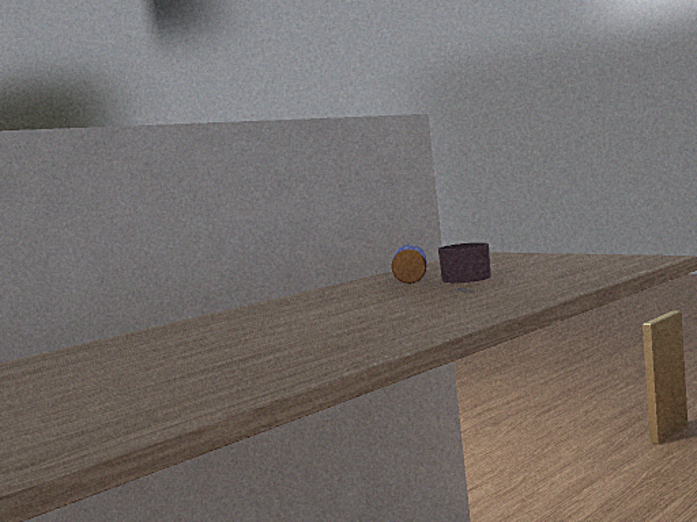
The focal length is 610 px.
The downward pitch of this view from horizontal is 7 deg.
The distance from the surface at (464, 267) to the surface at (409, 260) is 12.3 cm.
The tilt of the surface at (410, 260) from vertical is 1 deg.
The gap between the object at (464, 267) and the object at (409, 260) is 2.8 cm.
